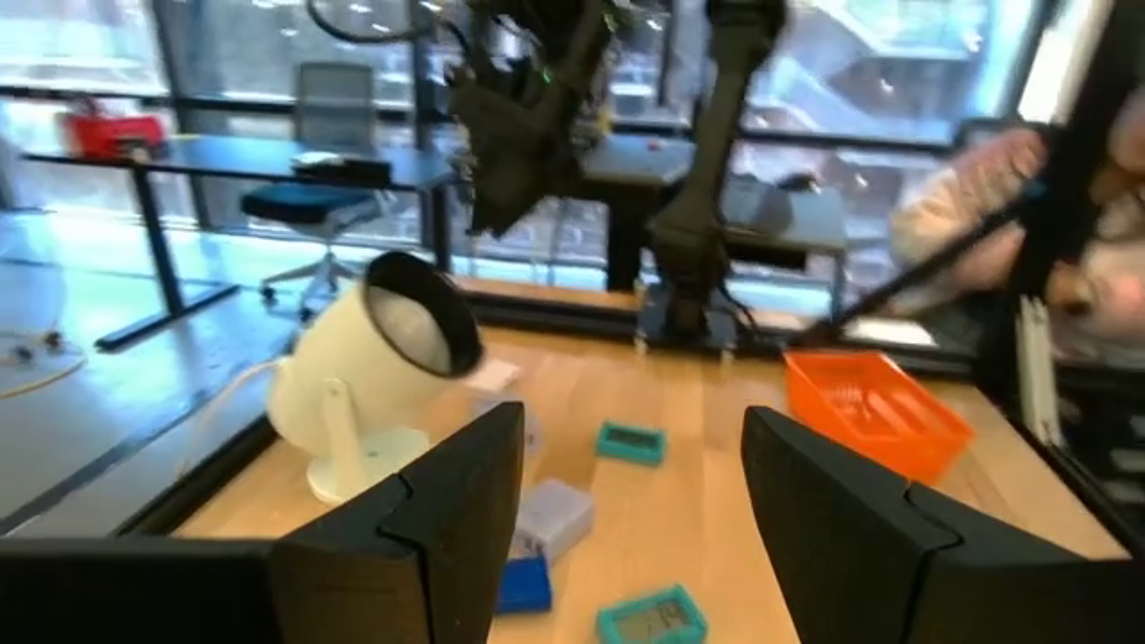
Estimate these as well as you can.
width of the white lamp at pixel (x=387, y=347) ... 9.4 cm
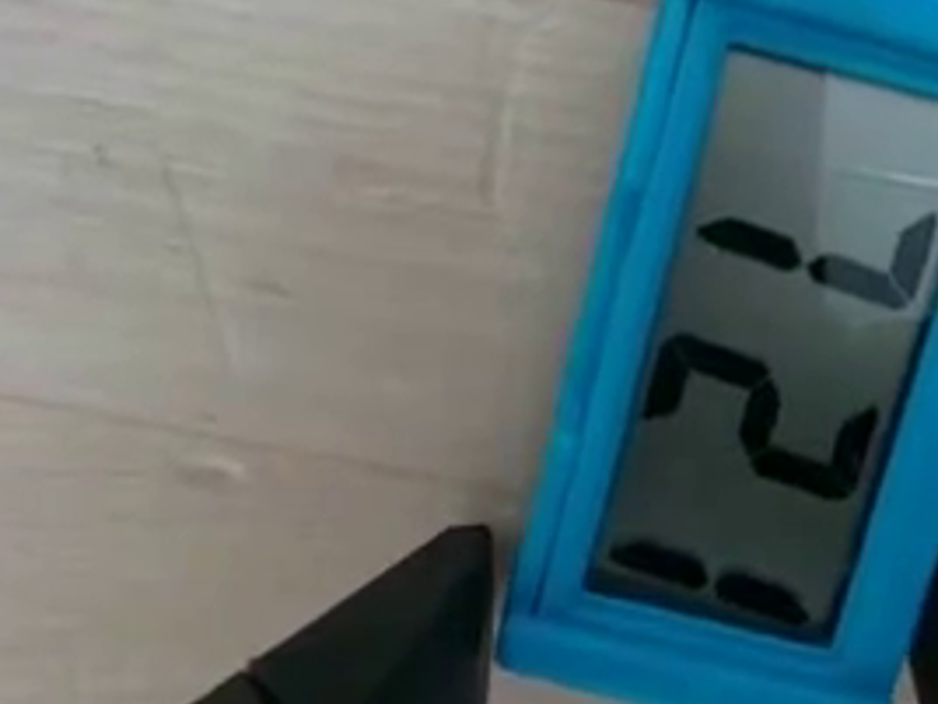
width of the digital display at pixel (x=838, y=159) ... 2.1 cm
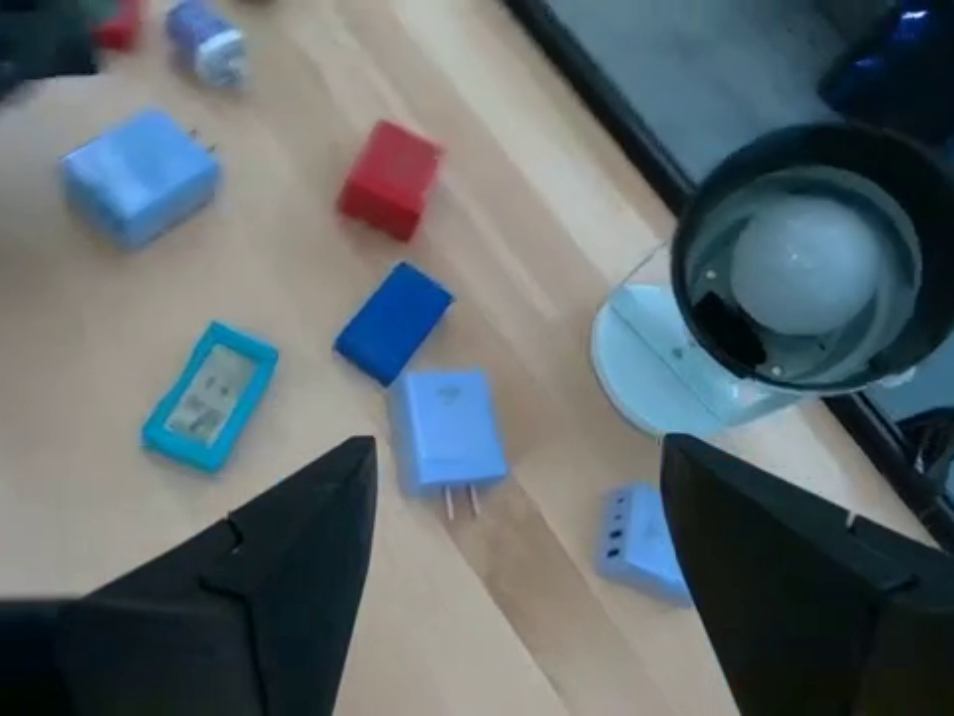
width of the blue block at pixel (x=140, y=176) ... 6.1 cm
